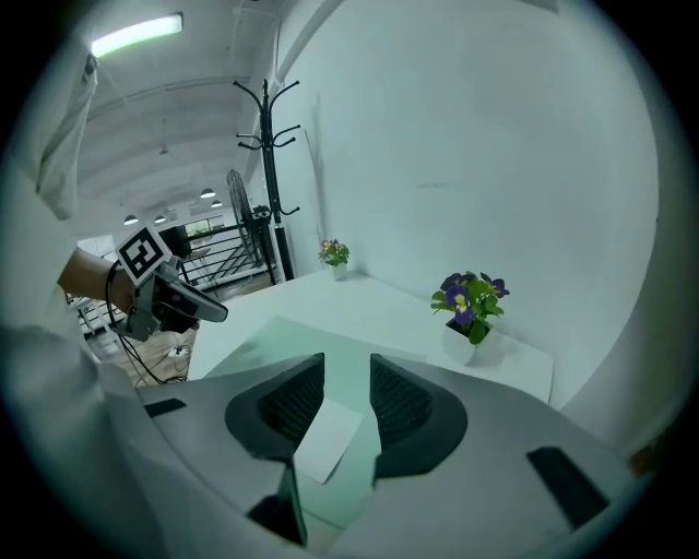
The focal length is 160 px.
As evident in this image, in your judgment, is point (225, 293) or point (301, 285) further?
point (225, 293)

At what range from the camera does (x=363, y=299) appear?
48.2 centimetres

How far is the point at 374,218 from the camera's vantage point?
0.535m

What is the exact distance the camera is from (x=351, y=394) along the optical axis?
21.9 centimetres

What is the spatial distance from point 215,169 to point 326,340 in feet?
18.349

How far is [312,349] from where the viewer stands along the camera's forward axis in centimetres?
31.7

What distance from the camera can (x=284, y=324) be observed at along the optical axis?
1.319 feet

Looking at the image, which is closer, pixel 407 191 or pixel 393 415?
pixel 393 415

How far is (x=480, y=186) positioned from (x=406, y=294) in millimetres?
339

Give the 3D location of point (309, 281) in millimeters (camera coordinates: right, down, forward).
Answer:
(-164, 24, 649)

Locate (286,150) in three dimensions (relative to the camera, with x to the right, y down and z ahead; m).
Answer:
(-0.456, -0.897, 0.968)

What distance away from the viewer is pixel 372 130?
416 millimetres

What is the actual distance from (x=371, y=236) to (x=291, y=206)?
0.871 metres

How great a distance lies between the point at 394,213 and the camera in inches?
18.15

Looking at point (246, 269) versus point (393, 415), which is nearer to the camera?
point (393, 415)

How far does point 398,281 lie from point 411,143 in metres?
0.403

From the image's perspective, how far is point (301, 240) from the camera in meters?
1.140

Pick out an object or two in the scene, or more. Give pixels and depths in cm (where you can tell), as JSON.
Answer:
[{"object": "folder", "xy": [268, 347], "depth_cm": 32.5}, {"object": "label", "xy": [328, 440]}]
